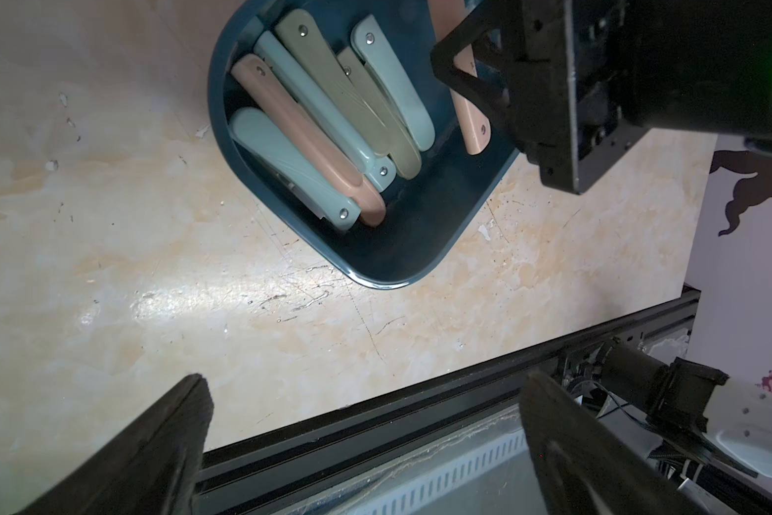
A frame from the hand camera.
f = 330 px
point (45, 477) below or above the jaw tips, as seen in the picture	below
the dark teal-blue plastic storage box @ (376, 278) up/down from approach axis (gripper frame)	2.9 centimetres down
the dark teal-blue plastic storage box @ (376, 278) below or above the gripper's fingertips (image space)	above
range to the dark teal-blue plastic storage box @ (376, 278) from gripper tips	9.5 centimetres
